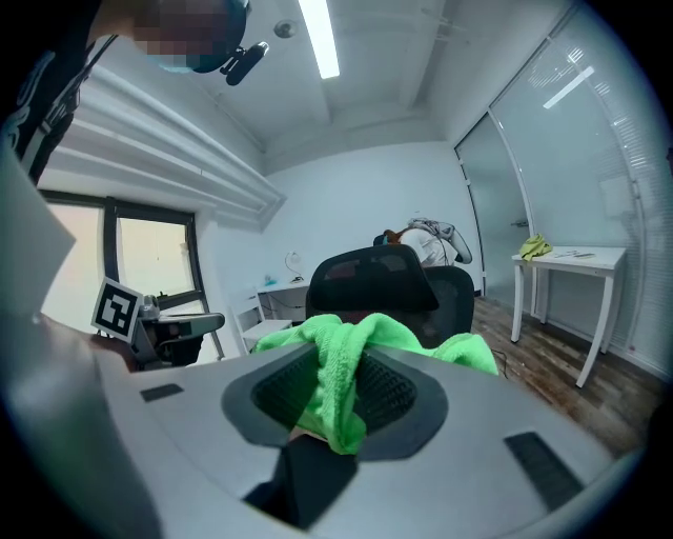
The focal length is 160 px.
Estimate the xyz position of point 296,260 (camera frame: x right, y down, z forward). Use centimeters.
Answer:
(-52.9, -5.7, 201.8)

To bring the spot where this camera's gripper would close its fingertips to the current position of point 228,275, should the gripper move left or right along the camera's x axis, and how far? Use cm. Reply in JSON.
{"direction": "left", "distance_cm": 116.8}

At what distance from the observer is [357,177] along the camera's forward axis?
2070 millimetres

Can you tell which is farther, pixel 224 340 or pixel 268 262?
pixel 268 262

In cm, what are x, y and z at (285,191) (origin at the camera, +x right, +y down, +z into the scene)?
(-78.1, -113.0, 222.6)

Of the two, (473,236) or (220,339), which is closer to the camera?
(220,339)

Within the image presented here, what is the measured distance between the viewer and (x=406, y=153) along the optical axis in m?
1.95

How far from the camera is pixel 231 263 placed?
1.61 metres

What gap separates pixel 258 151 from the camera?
85.47 inches

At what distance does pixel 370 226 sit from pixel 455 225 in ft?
4.10

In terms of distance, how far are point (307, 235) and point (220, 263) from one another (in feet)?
3.88

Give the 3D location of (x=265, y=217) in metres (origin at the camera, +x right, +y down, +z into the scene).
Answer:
(-1.111, -0.743, 2.292)

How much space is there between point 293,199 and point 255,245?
2.912ft

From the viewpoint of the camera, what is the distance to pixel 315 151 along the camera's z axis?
2139 millimetres

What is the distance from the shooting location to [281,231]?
2257 millimetres

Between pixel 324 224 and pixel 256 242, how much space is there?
1.03 meters

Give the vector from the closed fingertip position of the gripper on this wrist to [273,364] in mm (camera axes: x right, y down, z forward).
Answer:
(-25, -3, -38)

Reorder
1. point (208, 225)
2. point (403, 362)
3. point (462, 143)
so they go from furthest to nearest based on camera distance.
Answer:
point (462, 143)
point (208, 225)
point (403, 362)

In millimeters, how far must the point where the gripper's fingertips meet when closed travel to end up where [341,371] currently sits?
24

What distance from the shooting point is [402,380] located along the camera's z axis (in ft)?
0.20

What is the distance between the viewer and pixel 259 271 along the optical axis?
2102 millimetres

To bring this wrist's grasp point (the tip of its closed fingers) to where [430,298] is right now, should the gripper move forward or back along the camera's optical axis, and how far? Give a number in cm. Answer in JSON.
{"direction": "forward", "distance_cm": 19.8}

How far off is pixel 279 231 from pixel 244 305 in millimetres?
1207

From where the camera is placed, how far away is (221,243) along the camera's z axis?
4.800 ft

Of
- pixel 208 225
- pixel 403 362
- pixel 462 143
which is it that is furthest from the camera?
pixel 462 143

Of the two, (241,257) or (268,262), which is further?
(268,262)

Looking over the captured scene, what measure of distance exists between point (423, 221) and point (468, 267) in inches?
48.72
